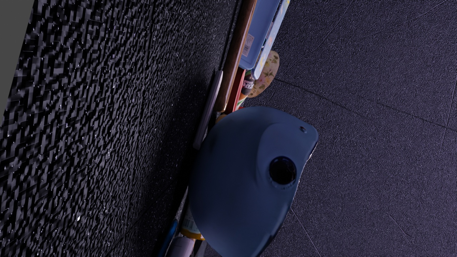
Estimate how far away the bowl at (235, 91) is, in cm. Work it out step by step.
Endpoints: (243, 69), (228, 114)
Physical span ~ 10.7 cm
Apparent span = sqrt((243 - 228)**2 + (114 - 69)**2) = 47 px
Focal length ~ 330 px
Depth = focal length * physical span / apparent span = 330 * 10.7 / 47 = 75.1 cm
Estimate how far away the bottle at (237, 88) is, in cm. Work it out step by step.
Endpoints: (239, 67), (220, 117)
Physical span ~ 13.5 cm
Apparent span = sqrt((239 - 220)**2 + (117 - 67)**2) = 53 px
Depth = focal length * physical span / apparent span = 330 * 13.5 / 53 = 84.1 cm
